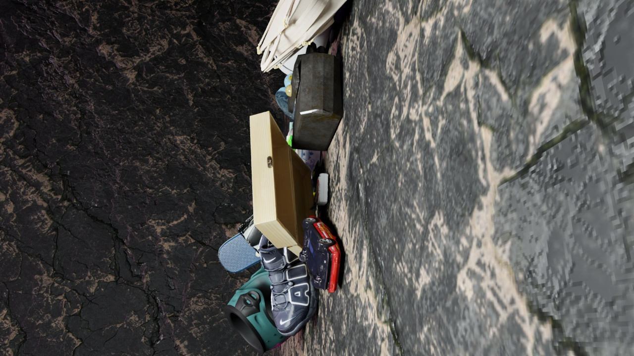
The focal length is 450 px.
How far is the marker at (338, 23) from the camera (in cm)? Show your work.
Opposite edges: (348, 0), (328, 42)
Physical size across the line of sight ≈ 9.4 cm
Apparent size = √((348 − 328)² + (42 − 0)²) = 47 px
Depth = focal length × physical size / apparent size = 450 × 9.4 / 47 = 90.0 cm
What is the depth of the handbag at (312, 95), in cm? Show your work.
Opposite edges: (315, 51), (315, 150)
Physical size across the line of sight ≈ 20.3 cm
Apparent size = 150 − 51 = 99 px
Depth = focal length × physical size / apparent size = 450 × 20.3 / 99 = 92.3 cm
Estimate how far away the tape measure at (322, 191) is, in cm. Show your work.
Opposite edges: (323, 173), (321, 205)
Physical size across the line of sight ≈ 6.9 cm
Apparent size = √((323 − 321)² + (205 − 173)²) = 32 px
Depth = focal length × physical size / apparent size = 450 × 6.9 / 32 = 97.0 cm
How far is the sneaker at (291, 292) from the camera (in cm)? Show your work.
Opposite edges: (264, 236), (288, 336)
Physical size across the line of sight ≈ 22.0 cm
Apparent size = √((288 − 264)² + (336 − 236)²) = 103 px
Depth = focal length × physical size / apparent size = 450 × 22.0 / 103 = 96.1 cm
